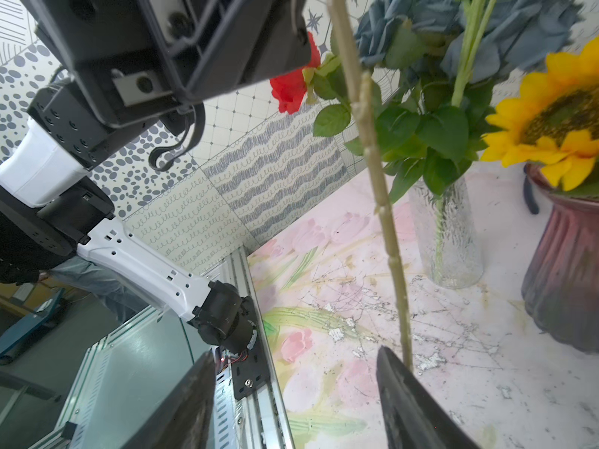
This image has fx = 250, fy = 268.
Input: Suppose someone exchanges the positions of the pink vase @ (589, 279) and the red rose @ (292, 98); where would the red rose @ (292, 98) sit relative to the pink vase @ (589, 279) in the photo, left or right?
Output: right
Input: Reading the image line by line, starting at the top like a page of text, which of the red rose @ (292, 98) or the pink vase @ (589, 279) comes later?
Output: the pink vase
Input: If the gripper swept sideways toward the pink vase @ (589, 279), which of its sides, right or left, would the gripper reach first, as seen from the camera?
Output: left
